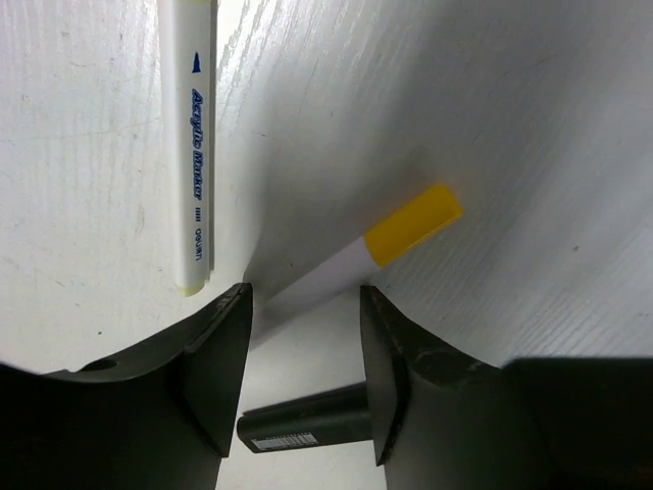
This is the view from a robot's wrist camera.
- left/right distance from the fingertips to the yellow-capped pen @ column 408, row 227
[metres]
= right 0.034
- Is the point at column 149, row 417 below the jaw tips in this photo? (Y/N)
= Y.
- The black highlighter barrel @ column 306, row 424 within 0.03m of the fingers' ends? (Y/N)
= N.
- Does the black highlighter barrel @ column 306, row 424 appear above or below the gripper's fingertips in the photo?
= Below.
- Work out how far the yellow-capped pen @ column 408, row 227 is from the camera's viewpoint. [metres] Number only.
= 0.127
